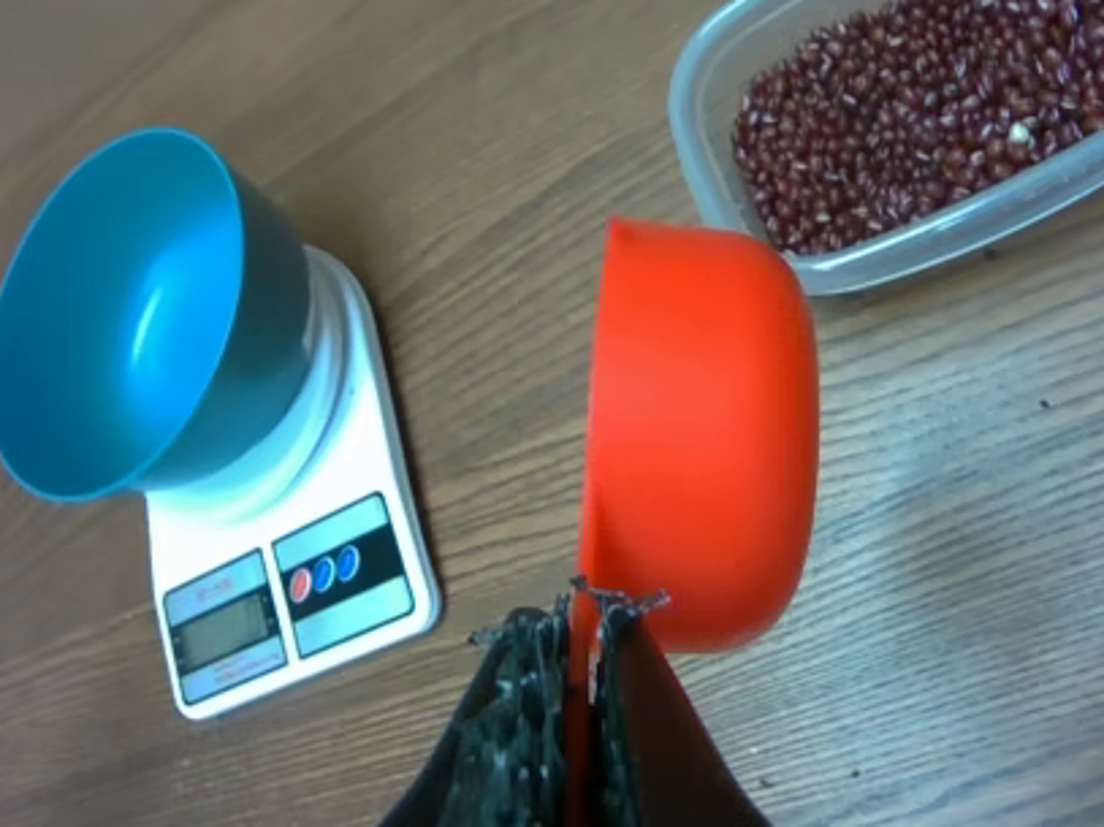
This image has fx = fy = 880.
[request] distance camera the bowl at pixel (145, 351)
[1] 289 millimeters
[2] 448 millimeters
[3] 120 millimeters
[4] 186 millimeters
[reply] [2] 448 millimeters
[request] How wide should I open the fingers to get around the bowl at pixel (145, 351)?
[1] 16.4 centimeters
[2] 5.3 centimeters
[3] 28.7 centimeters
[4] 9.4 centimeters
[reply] [1] 16.4 centimeters
